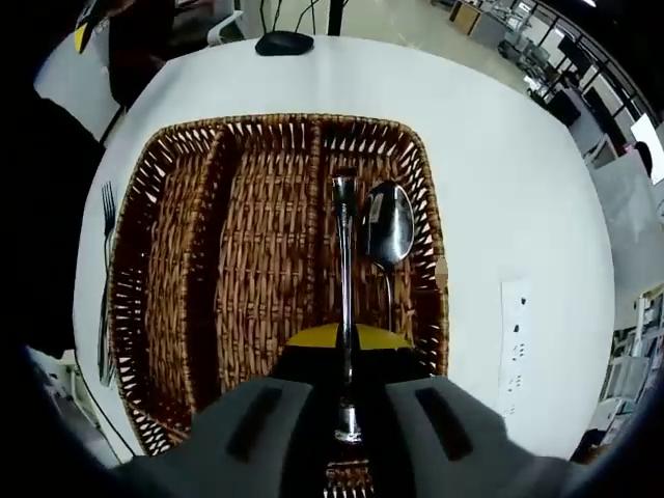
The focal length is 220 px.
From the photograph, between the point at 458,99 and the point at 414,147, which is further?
the point at 458,99

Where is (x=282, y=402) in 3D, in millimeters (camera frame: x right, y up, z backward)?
(-19, -54, -52)

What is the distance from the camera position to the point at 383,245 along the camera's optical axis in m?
0.16

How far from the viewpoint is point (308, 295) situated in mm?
122

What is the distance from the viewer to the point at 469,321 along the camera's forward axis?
16.7cm

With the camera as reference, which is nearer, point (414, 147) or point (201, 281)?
point (201, 281)

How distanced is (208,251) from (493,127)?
410mm

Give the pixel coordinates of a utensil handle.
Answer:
(344, 259)

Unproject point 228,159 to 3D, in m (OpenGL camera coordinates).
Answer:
(-0.102, 0.065, -0.169)

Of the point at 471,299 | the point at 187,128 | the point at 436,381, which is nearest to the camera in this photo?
the point at 436,381

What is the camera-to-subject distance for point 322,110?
22.2 centimetres

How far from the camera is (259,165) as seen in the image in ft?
0.61

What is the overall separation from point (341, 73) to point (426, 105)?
128 mm

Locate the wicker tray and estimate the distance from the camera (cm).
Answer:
(170, 259), 14.9 cm

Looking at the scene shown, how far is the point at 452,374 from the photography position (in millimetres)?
150

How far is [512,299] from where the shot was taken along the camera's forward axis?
7.03 inches

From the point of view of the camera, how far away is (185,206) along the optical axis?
16.6cm

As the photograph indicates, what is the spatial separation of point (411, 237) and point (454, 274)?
0.07 m

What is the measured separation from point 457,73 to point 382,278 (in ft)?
1.41
